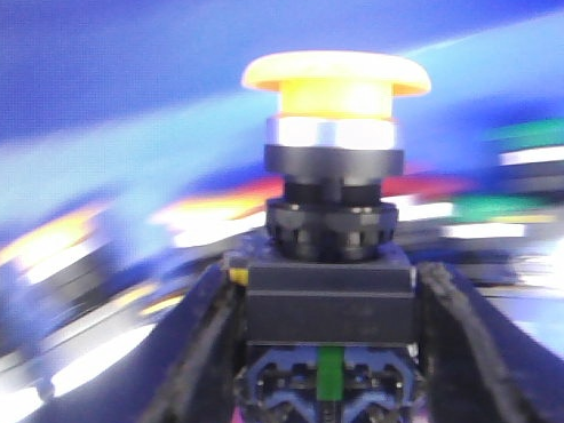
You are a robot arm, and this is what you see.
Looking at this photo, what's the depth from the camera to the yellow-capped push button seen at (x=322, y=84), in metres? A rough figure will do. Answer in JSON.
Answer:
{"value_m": 0.10}
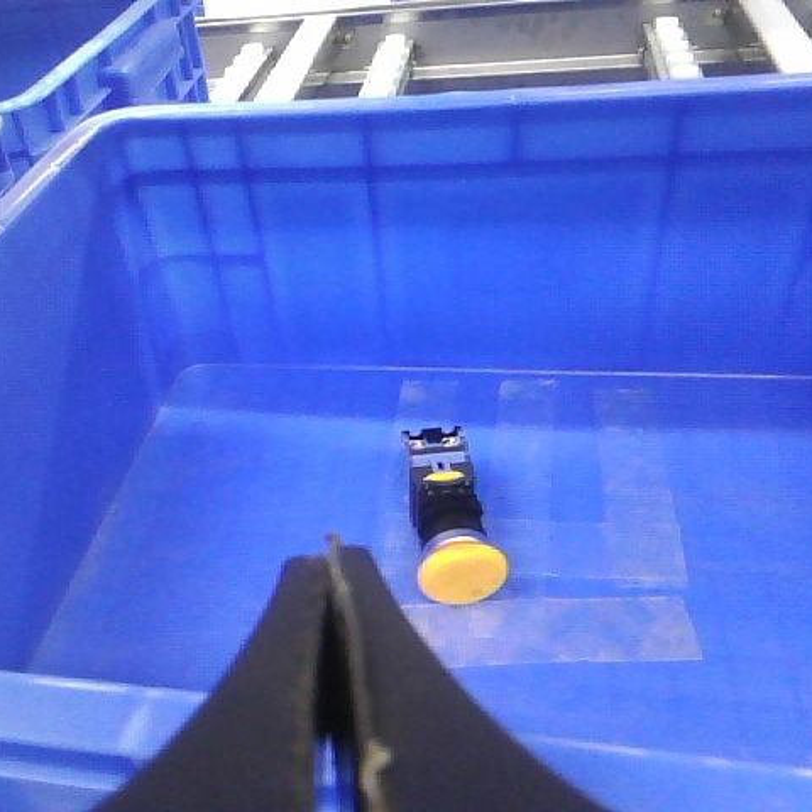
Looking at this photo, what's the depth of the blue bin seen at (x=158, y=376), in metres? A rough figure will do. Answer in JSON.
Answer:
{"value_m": 0.49}
